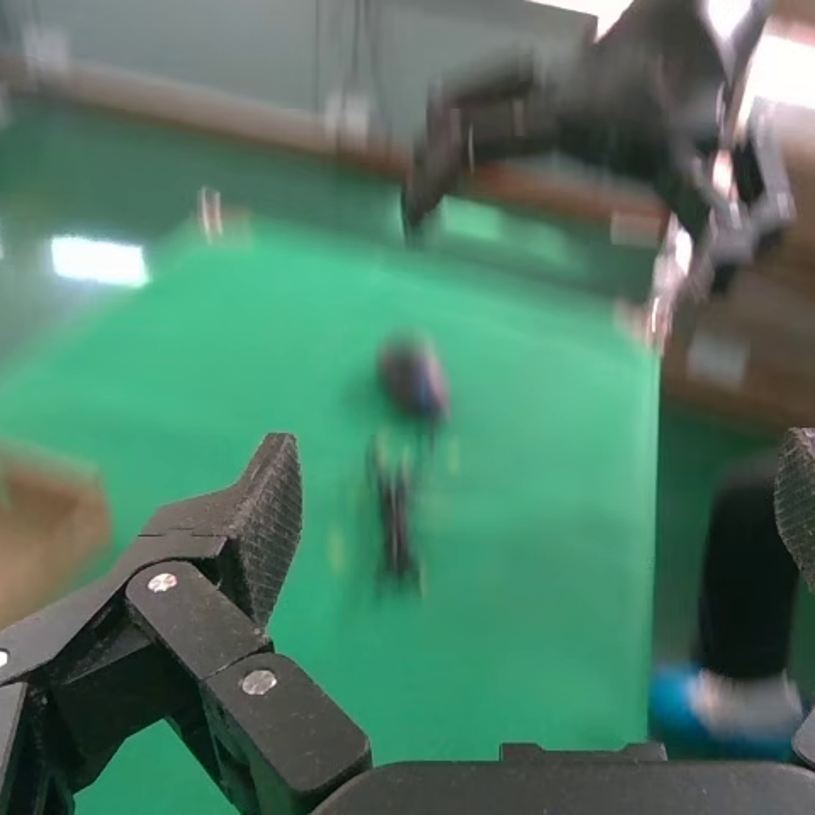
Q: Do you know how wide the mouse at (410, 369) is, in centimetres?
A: 4.7 cm
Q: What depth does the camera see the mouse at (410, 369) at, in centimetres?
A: 52.9 cm
